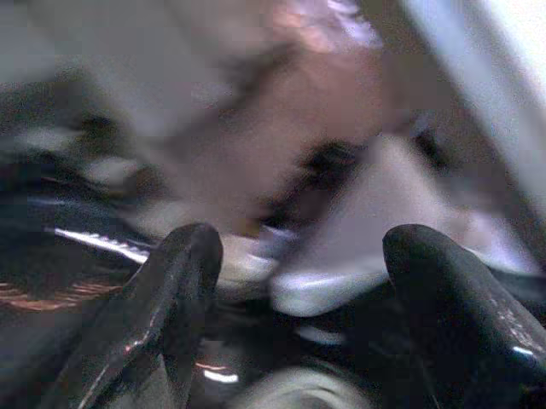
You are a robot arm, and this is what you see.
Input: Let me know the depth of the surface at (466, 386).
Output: Around 6.5cm.
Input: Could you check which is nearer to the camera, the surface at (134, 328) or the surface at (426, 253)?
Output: The surface at (134, 328).
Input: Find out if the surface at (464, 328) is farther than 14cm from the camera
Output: No.
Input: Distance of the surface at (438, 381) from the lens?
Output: Around 7.4cm.
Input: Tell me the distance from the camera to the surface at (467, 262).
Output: Around 7.3cm.
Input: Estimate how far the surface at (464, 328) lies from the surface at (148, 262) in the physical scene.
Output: Around 6.5cm.
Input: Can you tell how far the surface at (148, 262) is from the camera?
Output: Around 7.6cm.
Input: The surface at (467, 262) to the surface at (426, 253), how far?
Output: Around 1.0cm.
